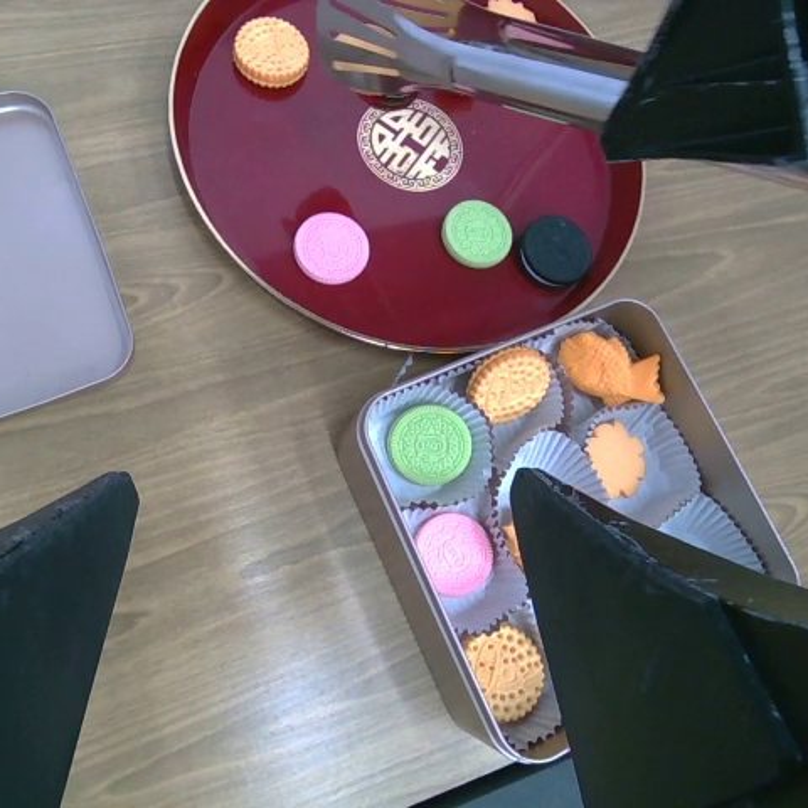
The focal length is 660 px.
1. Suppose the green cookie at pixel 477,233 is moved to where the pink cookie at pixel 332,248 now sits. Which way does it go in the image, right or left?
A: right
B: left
B
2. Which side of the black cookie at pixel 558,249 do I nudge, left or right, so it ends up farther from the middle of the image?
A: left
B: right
A
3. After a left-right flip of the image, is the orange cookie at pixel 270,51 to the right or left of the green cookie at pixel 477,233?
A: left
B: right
B
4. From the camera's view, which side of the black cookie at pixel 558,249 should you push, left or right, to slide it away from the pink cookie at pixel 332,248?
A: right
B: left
B
